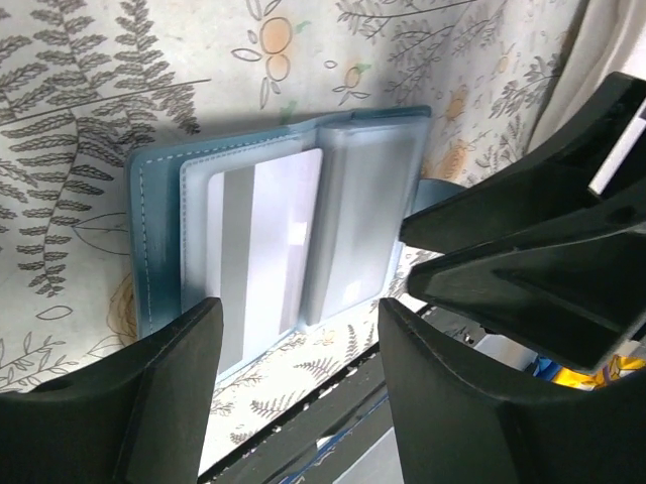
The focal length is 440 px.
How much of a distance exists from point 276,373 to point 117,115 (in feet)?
0.501

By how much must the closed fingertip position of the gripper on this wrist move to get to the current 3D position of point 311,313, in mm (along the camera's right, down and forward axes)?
(2, 12, 51)

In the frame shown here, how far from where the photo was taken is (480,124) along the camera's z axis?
0.889 ft

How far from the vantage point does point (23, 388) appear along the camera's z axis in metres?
0.128

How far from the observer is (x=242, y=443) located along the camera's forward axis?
0.230m

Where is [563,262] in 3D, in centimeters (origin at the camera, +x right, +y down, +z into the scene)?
(9.0, 0.8, 16.5)

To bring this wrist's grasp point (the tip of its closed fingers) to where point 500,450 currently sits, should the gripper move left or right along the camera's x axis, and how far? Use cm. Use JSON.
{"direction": "right", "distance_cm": 3.1}

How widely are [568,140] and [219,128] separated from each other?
155 mm

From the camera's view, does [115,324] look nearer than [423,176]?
Yes

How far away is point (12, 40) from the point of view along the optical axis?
0.093 metres

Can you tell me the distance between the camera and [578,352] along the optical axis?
0.175 meters

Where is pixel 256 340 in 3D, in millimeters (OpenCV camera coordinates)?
(-28, 42, 182)

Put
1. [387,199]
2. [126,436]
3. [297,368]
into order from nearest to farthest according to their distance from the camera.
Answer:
[126,436] < [387,199] < [297,368]

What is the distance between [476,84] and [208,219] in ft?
0.604

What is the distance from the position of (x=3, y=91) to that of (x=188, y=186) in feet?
0.156

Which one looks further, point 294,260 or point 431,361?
point 294,260

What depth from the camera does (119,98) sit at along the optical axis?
0.114 m

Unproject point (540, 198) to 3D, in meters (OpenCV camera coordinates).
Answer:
(0.103, -0.021, 0.208)

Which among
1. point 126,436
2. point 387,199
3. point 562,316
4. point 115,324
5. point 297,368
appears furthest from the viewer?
point 297,368

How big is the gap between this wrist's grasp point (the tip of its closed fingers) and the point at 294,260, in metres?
0.032

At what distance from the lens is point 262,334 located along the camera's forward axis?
183mm

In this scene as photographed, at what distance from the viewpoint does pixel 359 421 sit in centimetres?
32.7

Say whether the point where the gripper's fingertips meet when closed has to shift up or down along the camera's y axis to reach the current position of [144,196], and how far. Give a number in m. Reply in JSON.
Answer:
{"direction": "up", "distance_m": 0.033}

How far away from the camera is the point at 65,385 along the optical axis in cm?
7.1

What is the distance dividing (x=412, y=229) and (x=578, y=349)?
8.8cm

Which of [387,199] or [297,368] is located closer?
[387,199]

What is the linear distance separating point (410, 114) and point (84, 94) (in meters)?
0.137
